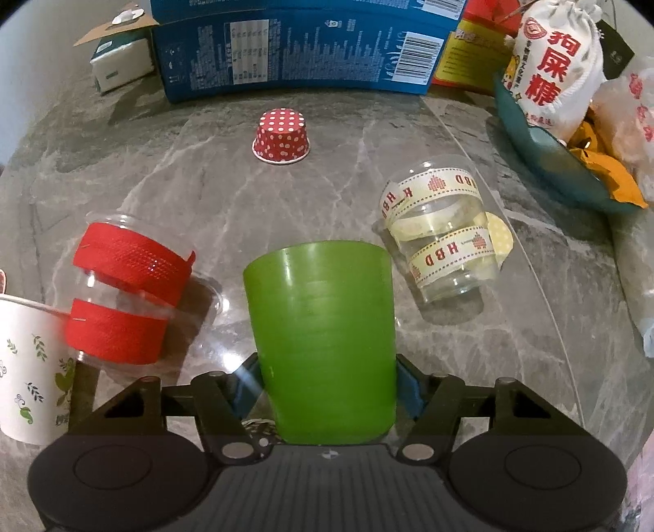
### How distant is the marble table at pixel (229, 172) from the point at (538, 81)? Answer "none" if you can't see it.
29.8 cm.

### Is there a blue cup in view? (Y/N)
N.

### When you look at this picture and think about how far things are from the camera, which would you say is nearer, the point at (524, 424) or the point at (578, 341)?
The point at (524, 424).

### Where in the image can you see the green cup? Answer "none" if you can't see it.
(322, 339)

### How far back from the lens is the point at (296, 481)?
5.1 cm.

